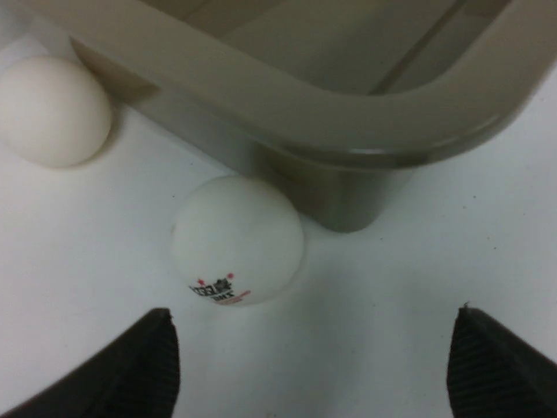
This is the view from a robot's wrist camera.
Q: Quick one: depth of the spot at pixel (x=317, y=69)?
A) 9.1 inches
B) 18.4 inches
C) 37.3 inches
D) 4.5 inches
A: A) 9.1 inches
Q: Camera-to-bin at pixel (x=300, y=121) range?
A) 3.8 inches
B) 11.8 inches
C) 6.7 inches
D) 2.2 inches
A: A) 3.8 inches
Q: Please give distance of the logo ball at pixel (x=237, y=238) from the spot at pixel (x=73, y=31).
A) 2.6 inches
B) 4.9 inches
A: A) 2.6 inches
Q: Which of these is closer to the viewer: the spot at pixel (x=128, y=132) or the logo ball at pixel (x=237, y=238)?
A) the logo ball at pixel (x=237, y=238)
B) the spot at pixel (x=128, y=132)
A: A) the logo ball at pixel (x=237, y=238)
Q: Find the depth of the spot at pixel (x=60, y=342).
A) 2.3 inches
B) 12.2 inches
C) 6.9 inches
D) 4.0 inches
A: C) 6.9 inches
